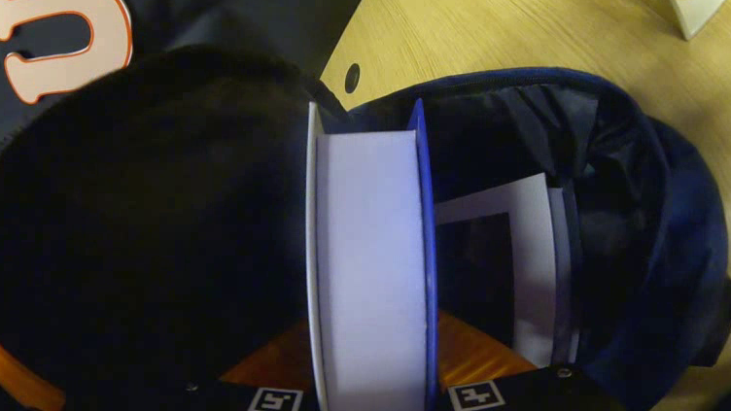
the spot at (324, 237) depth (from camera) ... 4.0 in
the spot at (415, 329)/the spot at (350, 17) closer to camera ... the spot at (415, 329)
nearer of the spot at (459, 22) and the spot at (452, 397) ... the spot at (452, 397)
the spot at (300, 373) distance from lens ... 3.6 in
